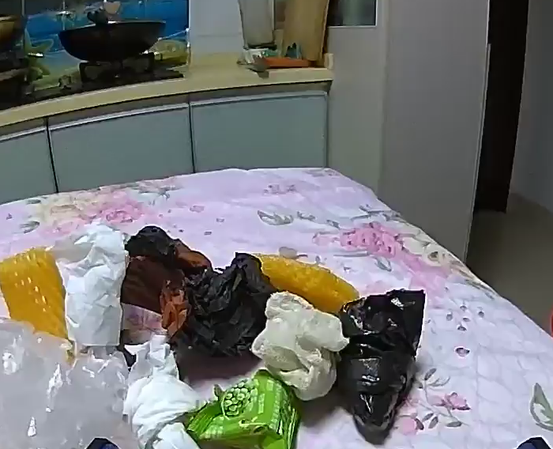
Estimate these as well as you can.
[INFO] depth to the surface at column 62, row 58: 5.0 feet.
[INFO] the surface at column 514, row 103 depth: 7.5 feet.
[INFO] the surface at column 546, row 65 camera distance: 6.9 feet.
